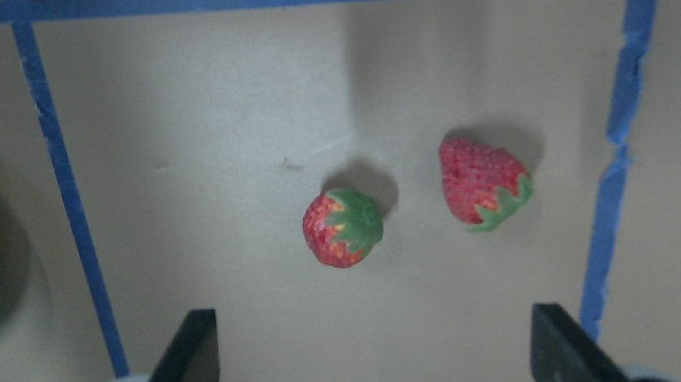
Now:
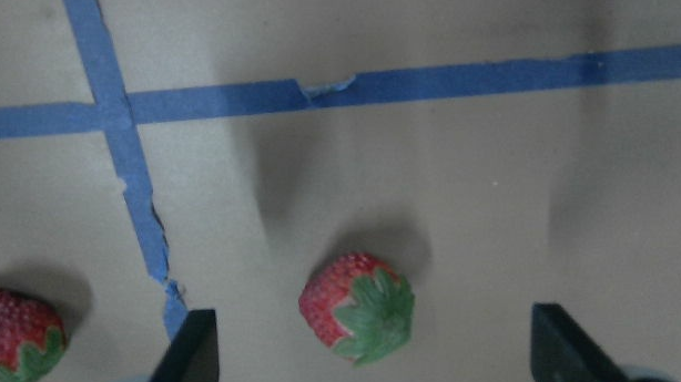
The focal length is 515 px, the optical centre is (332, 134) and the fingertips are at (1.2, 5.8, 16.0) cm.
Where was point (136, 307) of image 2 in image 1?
[581, 169]
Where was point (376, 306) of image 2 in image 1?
out of view
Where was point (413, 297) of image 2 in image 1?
out of view
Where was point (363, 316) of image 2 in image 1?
out of view
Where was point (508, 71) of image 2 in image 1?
out of view
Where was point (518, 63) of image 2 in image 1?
out of view
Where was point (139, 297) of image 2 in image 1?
[587, 158]
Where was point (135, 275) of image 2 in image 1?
[593, 135]
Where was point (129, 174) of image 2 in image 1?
[634, 32]
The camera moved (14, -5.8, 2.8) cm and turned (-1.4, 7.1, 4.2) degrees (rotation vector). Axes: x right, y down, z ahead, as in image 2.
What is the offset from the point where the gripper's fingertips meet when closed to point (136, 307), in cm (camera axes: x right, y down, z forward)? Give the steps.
Match in image 1: (581, 169)
Lens distortion: small
Corrected for the turn = (581, 169) rotated by (1.4, -7.1, -4.2) degrees = (508, 140)
Disparity in x = 508 − 136 = 372 px
Pixels from centre = 508 − 332 = 176 px
Depth = (focal length × move right − pixels from centre × move ahead) / disparity = (515 × 14 − 176 × 2.8) / 372 = (7210 − 492.8) / 372 = 6717.2 / 372 = 18.1 cm
Right of the camera = (x − centre x) × depth / focal length = (136 − 332) × 18.1 / 515 = -6.9 cm
Down from the camera = (y − centre y) × depth / focal length = (307 − 134) × 18.1 / 515 = 6.1 cm
Offset = (right, down, depth) − fingertips = (-6.9, 6.1, 18.1) − (1.2, 5.8, 16.0) = (-8.1, 0.3, 2.1) cm
Would closing now pinch that exact spot? no
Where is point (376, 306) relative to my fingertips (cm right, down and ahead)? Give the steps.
Match in image 1: out of view, so can't triangulate
Depth by eye ≈ 14.7 cm
Right of the camera = (x − centre x) × depth / focal length = (376 − 332) × 14.7 / 515 = 1.3 cm
Down from the camera = (y − centre y) × depth / focal length = (306 − 134) × 14.7 / 515 = 4.9 cm
Offset = (right, down, depth) − fingertips = (1.3, 4.9, 14.7) − (1.2, 5.8, 16.0) = (0.1, -0.9, -1.3) cm
Would closing now pinch that exact spot? yes
